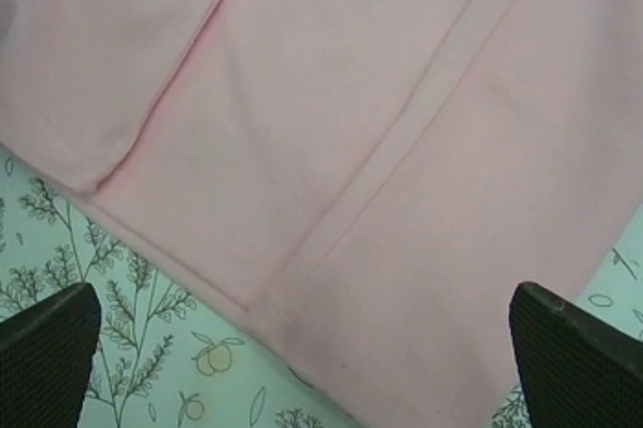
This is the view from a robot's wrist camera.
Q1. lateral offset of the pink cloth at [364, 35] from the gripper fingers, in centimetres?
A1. right: 2.1

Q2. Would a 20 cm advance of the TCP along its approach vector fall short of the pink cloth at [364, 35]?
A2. nope

